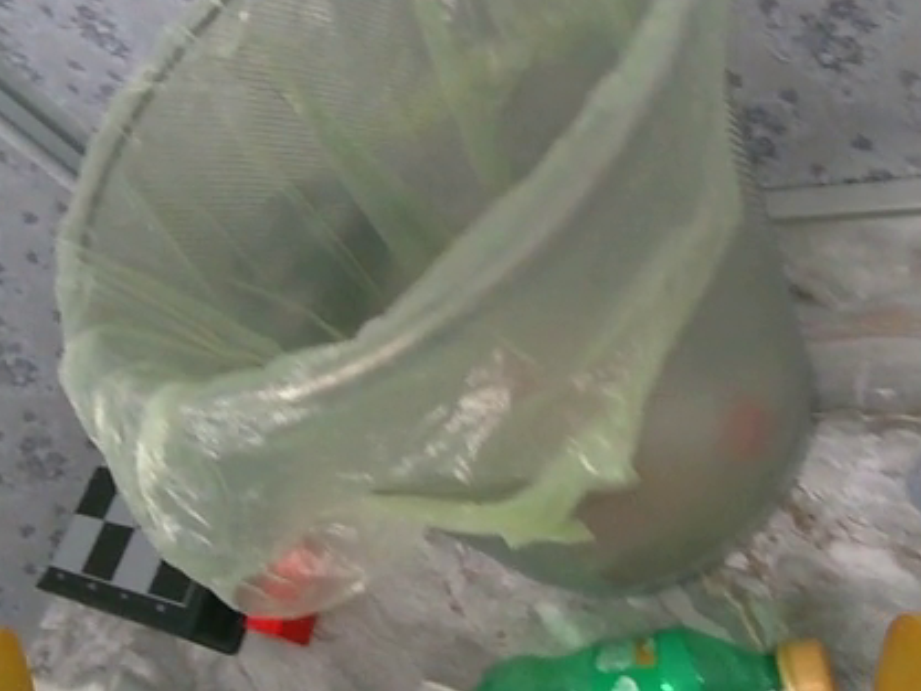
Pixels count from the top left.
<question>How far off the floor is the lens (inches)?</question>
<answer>16.9 inches</answer>
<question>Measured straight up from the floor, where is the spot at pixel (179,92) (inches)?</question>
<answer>10.7 inches</answer>
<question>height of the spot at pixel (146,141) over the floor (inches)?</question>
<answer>10.7 inches</answer>
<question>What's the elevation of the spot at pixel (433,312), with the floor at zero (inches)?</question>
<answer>11.3 inches</answer>
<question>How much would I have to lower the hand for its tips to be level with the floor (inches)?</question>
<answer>13.6 inches</answer>
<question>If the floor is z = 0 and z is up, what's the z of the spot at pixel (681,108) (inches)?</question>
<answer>10.8 inches</answer>
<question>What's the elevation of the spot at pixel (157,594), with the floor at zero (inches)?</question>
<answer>1.7 inches</answer>
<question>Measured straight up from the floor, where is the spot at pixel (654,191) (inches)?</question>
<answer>10.5 inches</answer>
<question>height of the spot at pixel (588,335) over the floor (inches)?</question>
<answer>9.8 inches</answer>
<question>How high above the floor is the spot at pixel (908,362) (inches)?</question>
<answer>0.0 inches</answer>
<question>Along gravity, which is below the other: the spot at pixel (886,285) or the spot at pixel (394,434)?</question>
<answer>The spot at pixel (886,285)</answer>
